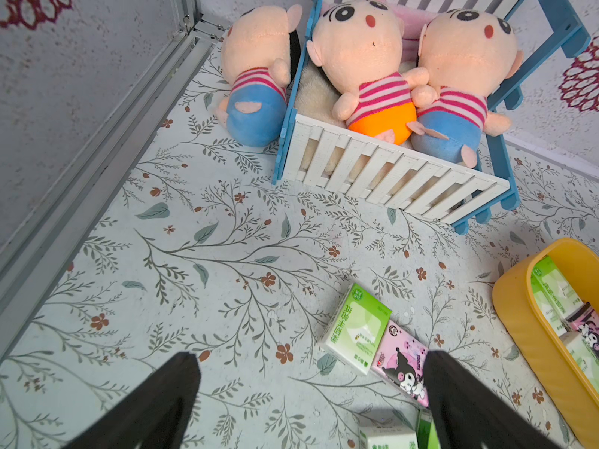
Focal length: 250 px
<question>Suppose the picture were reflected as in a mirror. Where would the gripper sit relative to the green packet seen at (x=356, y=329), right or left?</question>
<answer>right</answer>
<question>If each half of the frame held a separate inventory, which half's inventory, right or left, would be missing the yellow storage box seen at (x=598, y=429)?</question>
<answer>left</answer>
